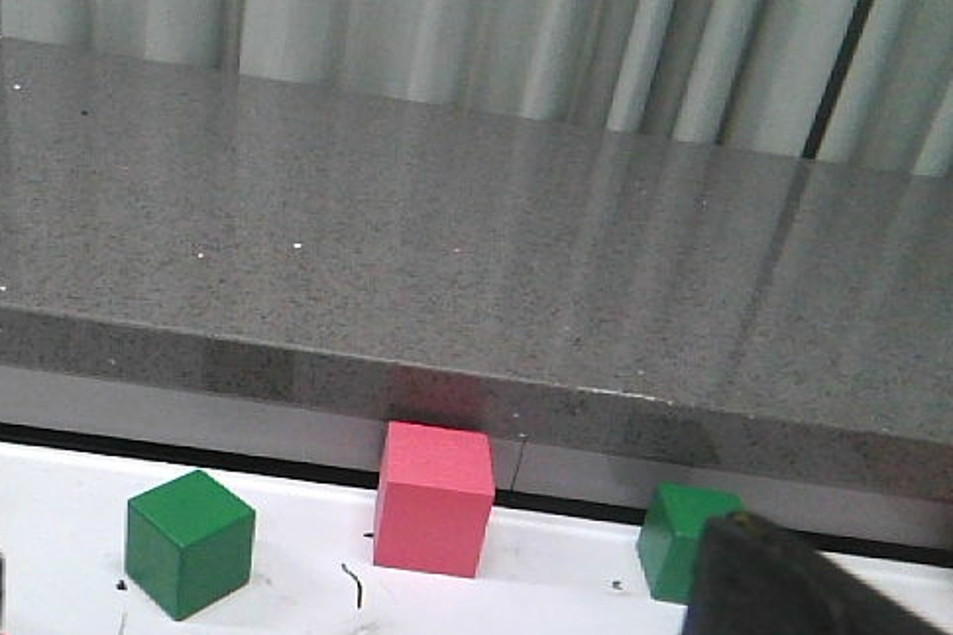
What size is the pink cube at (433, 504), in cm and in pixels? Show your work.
Actual size ≈ 8.2 cm
Edge pixels: (425, 571), (444, 429)
Size in pixels = √((444 - 425)² + (571 - 429)²) = 143 px
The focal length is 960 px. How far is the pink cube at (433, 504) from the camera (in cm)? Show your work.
Distance = focal length × actual size / size in pixels = 960 × 8.2 / 143 = 55.0 cm
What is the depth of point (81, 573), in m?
0.513
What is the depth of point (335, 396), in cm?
58.1
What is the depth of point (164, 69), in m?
1.093
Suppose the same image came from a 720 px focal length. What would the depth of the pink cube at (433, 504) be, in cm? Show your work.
Distance = focal length × actual size / size in pixels = 720 × 8.2 / 143 = 41.3 cm
